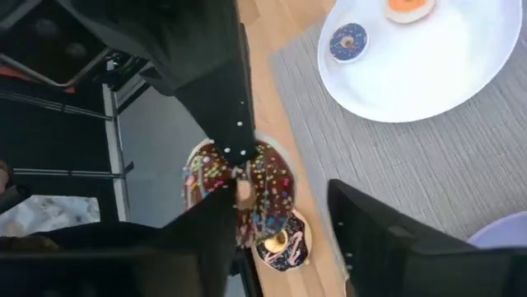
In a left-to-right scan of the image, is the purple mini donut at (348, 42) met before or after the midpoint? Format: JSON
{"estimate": "after"}

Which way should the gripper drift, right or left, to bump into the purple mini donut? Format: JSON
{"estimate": "right"}

